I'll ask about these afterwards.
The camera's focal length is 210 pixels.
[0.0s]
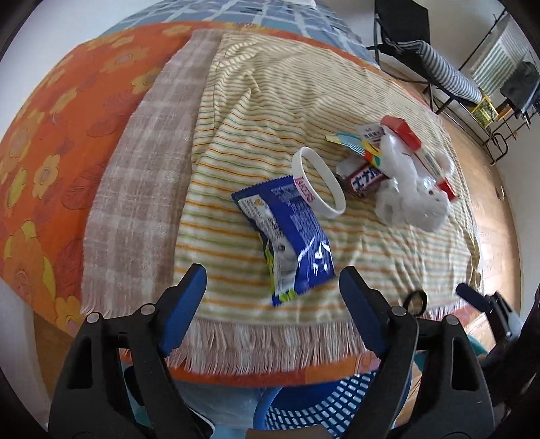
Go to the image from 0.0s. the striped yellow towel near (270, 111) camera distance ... 21.6 centimeters
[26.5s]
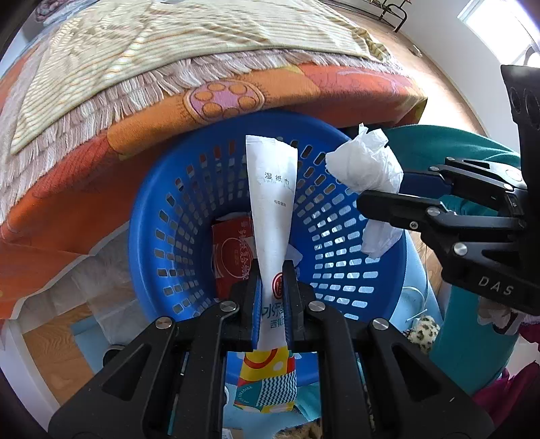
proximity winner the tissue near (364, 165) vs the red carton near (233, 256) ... The tissue
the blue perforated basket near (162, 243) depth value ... 17.7 centimeters
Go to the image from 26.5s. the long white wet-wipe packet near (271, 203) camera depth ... 12.0 centimeters
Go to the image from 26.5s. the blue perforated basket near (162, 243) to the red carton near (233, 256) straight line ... 16.8 centimeters
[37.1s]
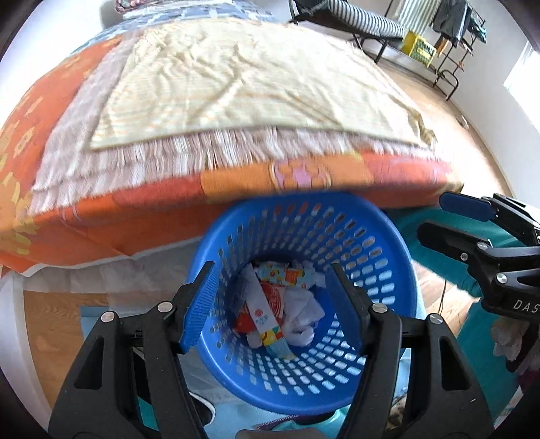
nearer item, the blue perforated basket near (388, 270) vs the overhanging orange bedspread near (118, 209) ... The overhanging orange bedspread
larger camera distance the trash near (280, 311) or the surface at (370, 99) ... The trash near (280, 311)
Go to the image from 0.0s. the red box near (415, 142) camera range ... 19.1 centimeters
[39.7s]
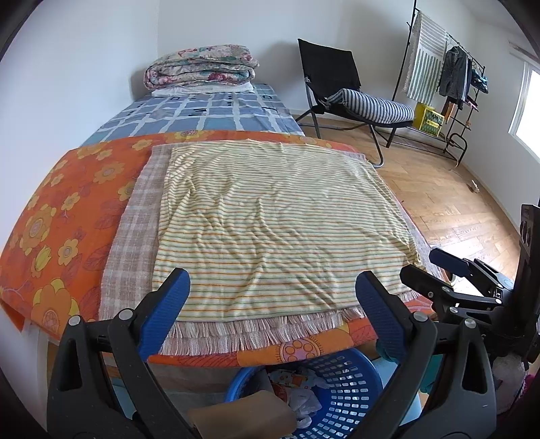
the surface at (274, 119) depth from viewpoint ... 83.4 centimeters
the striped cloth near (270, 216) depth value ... 37.5 centimeters
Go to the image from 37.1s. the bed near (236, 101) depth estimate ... 18.8 centimeters
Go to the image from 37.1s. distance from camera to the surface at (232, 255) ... 27.7 centimeters
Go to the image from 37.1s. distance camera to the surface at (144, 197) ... 13.6 centimeters
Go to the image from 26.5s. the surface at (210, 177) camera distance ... 23.9 centimeters
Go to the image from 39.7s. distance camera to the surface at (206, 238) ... 32.2 centimeters
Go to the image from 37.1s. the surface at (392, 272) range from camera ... 22.8 centimeters
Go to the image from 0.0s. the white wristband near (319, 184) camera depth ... 19.9 centimeters
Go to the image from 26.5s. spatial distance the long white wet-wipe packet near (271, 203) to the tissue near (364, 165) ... 5.8 centimeters
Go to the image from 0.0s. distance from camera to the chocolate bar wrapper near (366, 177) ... 20.2 centimeters
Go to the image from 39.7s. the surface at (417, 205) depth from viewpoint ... 104.6 centimeters
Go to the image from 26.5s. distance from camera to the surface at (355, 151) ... 11.2 centimeters
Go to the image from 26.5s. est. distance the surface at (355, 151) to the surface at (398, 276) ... 13.4 centimeters
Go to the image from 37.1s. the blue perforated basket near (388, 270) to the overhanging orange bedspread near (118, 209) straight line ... 30.1 centimeters
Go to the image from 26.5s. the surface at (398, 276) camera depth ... 16.7 centimeters
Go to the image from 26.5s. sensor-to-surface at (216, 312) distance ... 7.2 centimeters
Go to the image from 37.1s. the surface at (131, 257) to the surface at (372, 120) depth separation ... 3.7 centimeters
